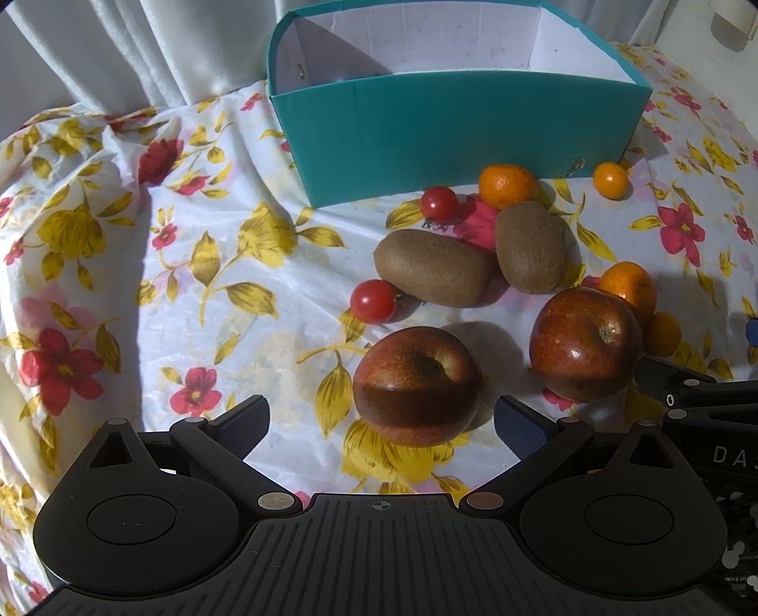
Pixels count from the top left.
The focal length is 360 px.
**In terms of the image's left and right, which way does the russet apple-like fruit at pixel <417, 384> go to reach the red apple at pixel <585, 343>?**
right

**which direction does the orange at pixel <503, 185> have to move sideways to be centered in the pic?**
left

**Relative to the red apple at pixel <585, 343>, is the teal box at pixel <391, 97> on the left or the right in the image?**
left

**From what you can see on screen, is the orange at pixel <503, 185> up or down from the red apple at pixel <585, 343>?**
up

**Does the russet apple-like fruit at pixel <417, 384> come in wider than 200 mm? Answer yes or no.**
no

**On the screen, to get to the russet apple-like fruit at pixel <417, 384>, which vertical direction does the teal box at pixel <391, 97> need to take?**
down

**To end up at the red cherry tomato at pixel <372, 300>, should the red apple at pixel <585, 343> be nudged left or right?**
left

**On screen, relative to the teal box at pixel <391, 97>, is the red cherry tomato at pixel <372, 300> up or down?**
down

